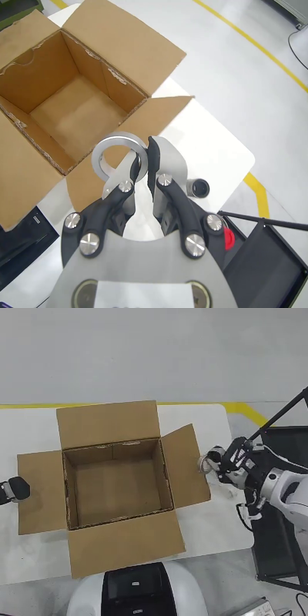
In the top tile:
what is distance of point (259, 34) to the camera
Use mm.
1615
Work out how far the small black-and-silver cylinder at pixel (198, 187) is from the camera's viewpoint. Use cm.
36.7
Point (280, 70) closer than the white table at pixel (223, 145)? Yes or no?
No
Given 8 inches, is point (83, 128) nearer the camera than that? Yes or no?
No
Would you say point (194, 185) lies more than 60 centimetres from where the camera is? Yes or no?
No
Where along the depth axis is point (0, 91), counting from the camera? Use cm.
29.4
